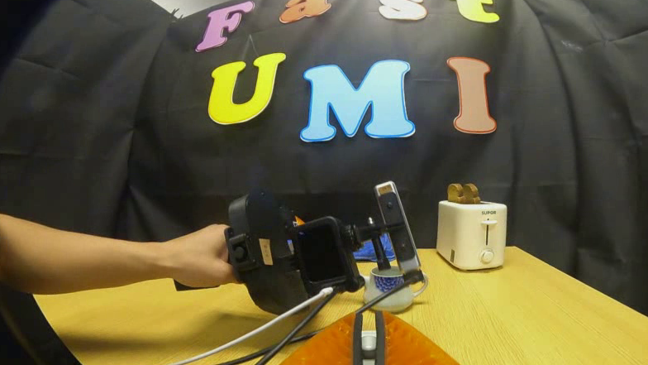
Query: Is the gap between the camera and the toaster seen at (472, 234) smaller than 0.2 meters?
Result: No
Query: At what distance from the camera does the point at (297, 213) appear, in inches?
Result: The depth is 31.9 inches.
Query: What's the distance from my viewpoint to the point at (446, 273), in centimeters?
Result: 48.4 centimeters from the camera.
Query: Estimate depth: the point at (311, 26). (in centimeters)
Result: Around 86.2 centimeters.
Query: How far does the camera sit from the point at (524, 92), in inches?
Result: It's 25.9 inches away.
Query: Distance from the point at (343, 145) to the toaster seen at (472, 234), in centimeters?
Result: roughly 46.8 centimeters
